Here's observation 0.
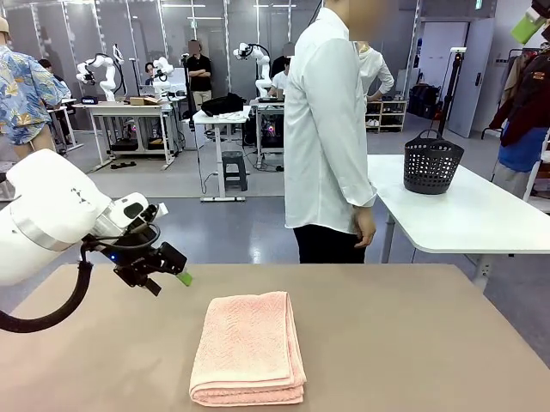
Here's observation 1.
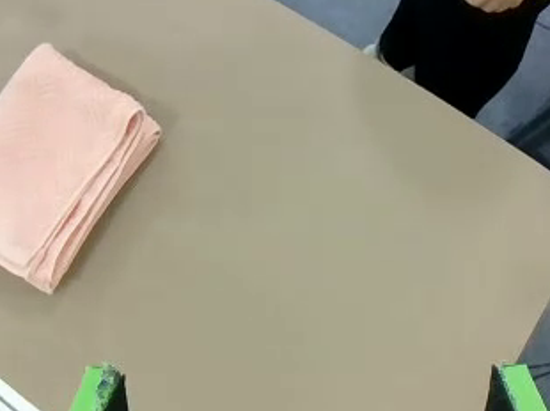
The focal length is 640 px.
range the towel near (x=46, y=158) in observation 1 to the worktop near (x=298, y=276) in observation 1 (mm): 325
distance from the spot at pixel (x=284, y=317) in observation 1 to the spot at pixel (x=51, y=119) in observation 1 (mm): 359
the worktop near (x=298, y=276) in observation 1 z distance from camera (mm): 739
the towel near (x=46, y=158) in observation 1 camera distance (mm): 715
